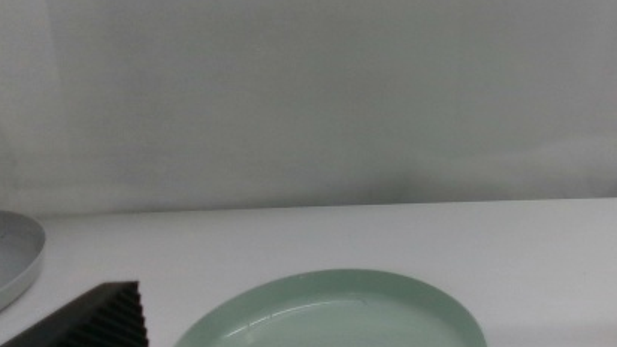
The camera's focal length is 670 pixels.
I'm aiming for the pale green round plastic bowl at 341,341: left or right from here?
Left, judging by the image.
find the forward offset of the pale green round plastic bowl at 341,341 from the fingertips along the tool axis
Around 0.256 metres forward.
